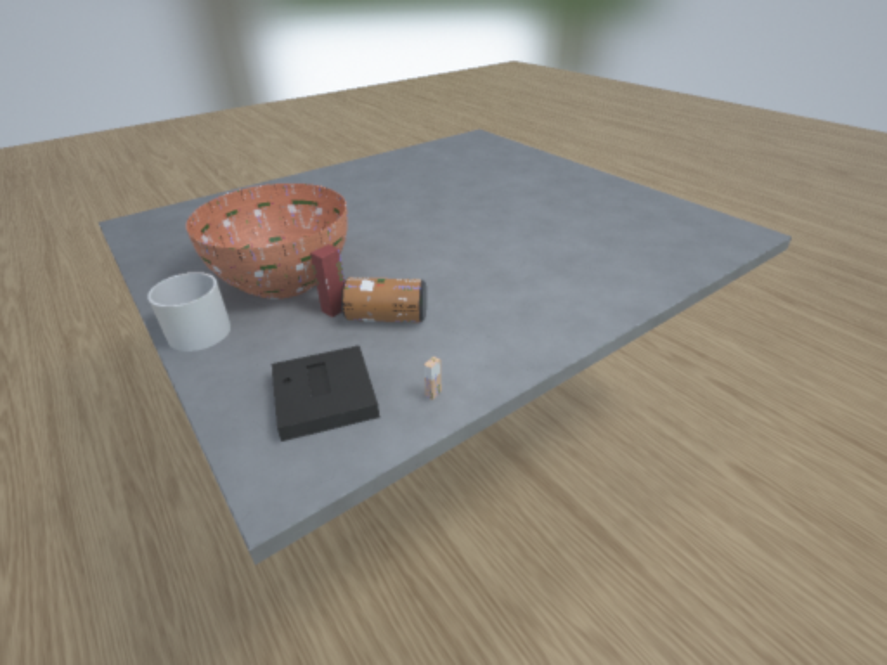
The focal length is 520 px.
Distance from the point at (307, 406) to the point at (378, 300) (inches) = 8.0
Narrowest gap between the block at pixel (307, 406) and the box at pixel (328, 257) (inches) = 4.4
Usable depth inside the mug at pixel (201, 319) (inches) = 3.0
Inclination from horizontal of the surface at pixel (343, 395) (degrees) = 0
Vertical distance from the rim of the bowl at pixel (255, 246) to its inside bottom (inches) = 4.9
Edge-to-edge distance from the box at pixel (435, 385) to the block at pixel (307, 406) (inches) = 2.5
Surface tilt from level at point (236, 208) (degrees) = 81
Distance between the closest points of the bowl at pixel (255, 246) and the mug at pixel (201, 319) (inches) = 0.5
